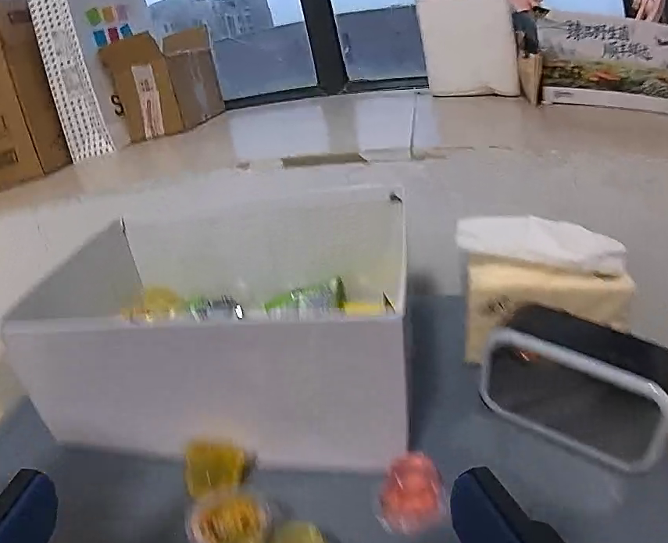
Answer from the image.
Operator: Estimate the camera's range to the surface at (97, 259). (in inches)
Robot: Seen from the camera, the surface at (97, 259) lies at a depth of 16.2 in.
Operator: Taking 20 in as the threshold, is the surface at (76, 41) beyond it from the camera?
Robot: Yes.
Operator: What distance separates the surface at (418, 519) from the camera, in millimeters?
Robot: Measured from the camera, the surface at (418, 519) is 247 mm away.
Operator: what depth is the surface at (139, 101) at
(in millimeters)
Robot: The camera is separated from the surface at (139, 101) by 823 mm.
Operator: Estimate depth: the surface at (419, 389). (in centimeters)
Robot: The surface at (419, 389) appears at a camera distance of 34.9 cm.
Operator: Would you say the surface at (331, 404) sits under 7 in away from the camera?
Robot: No.
